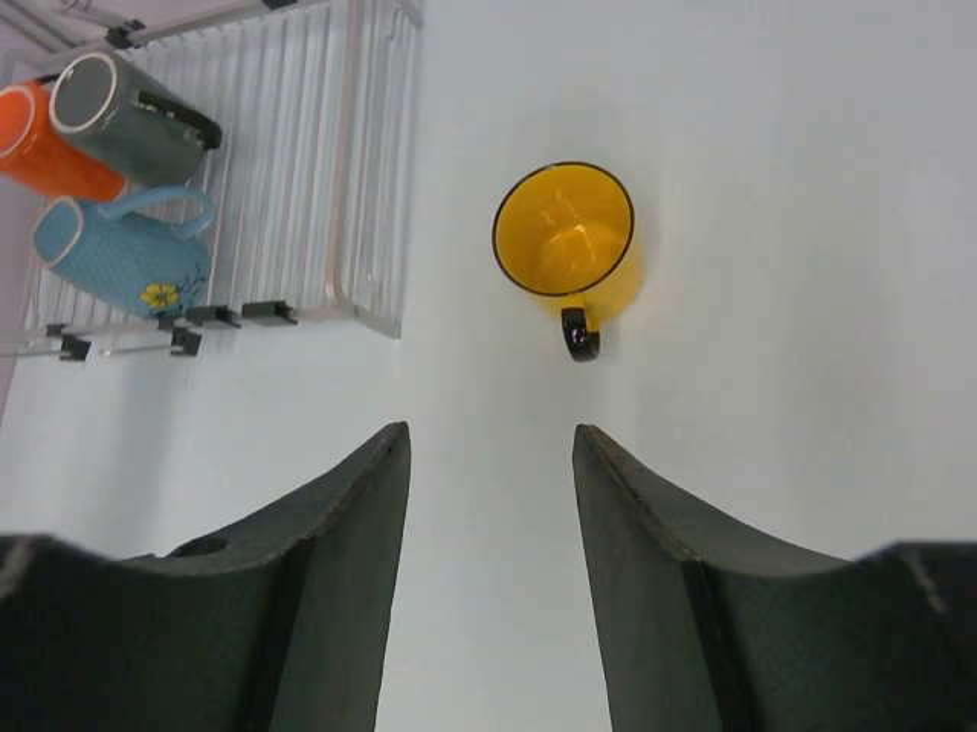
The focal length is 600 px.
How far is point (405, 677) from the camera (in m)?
0.423
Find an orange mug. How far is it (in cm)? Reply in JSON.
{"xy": [38, 159], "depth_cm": 50.3}
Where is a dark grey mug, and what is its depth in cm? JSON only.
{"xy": [113, 113], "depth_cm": 46.4}
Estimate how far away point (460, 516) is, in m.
0.432
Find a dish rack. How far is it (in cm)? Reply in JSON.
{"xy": [307, 83], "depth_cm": 56.0}
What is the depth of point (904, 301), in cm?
36.0
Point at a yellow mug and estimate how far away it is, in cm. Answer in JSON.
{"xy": [565, 244], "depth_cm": 43.6}
